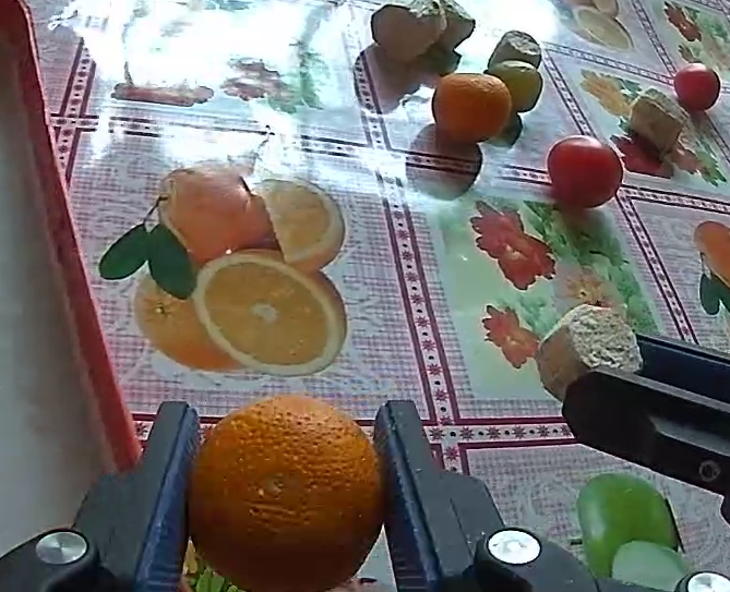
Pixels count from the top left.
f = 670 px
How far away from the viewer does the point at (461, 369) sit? The estimated depth of the point at (461, 369) from the camera is 21.5 centimetres.
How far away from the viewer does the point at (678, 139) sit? The estimated depth of the point at (678, 139) from the camera is 34.1 centimetres.
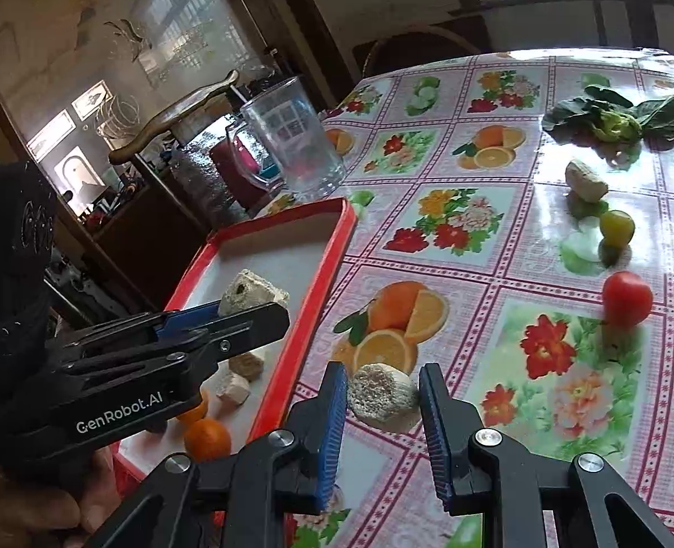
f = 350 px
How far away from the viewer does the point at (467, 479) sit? The estimated depth of the point at (467, 479) from the camera is 6.6 centimetres.
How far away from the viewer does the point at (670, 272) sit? The estimated depth of the point at (670, 272) from the camera is 14.8 centimetres.
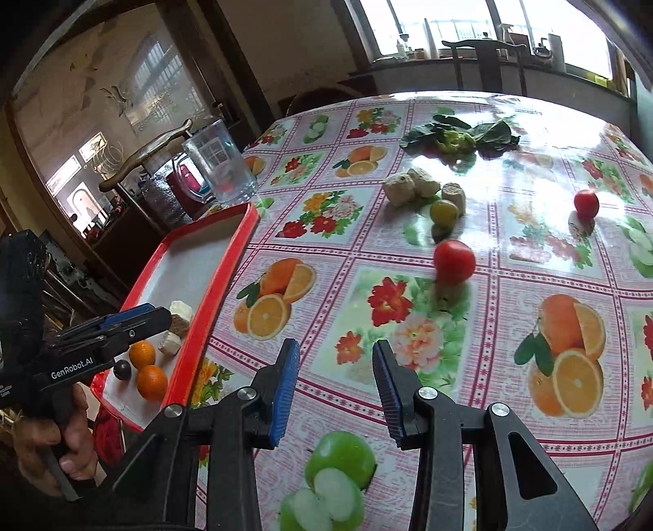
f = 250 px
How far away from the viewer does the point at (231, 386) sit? The estimated depth of the point at (231, 386) from the camera is 17.7 centimetres.
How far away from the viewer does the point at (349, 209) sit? The estimated depth of the point at (349, 209) from the camera is 27.6 centimetres.
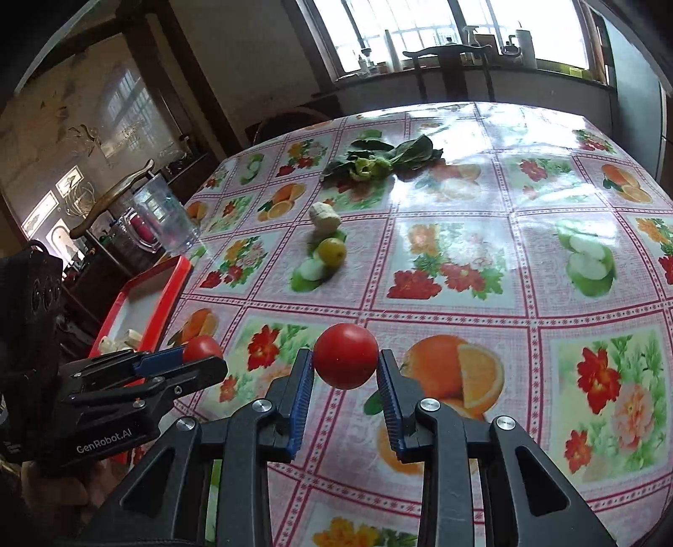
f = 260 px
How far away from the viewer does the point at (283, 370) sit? The estimated depth of the point at (283, 370) from the camera is 18.3 centimetres.
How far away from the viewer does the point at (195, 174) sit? The estimated depth of the point at (195, 174) from the camera is 131.5 centimetres.
